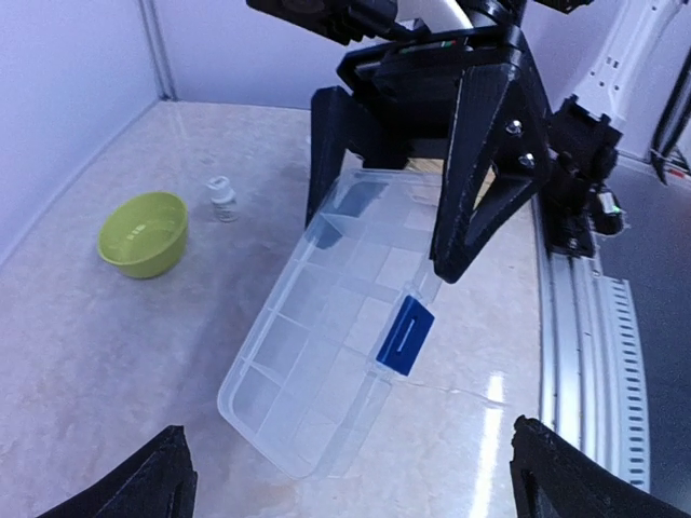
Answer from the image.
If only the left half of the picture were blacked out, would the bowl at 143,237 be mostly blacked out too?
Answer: yes
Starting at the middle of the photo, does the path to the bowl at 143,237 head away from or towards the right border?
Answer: away from
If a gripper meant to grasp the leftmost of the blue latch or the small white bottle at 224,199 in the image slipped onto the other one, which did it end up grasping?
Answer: the blue latch
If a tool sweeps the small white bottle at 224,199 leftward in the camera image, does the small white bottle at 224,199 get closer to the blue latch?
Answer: no
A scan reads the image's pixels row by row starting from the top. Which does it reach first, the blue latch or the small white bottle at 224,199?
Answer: the small white bottle
